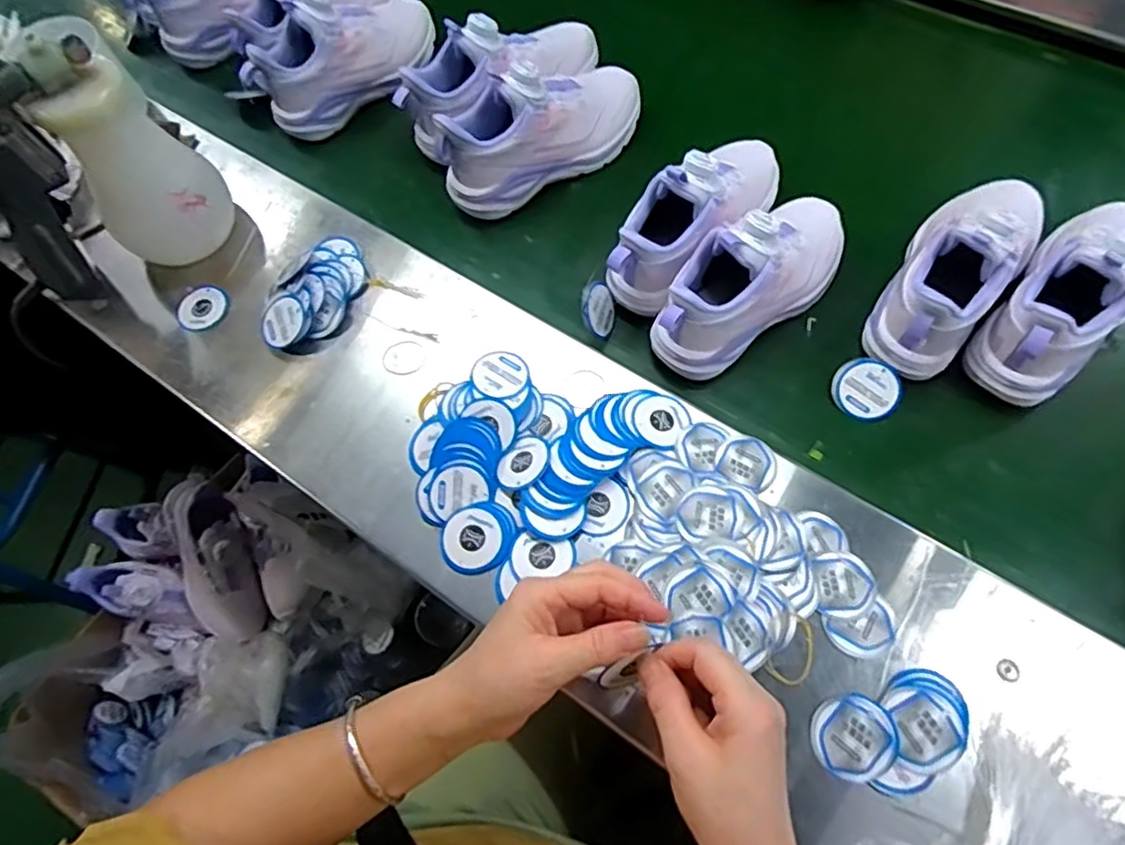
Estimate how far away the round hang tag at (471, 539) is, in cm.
49.2
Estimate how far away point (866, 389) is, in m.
0.534
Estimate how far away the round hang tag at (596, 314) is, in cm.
57.2
